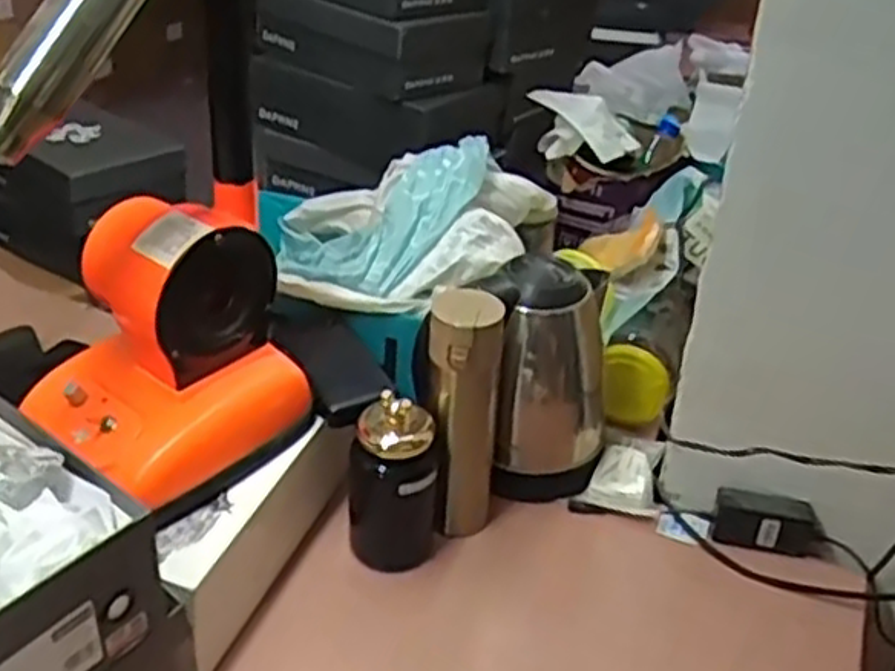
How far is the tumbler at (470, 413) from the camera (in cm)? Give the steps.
Edge pixels: (465, 287), (465, 537)
Physical size ≈ 22.9 cm
Size in pixels = 537 - 287 = 250 px
Focal length ≈ 950 px
Depth = focal length · physical size / size in pixels = 950 · 22.9 / 250 = 87.0 cm
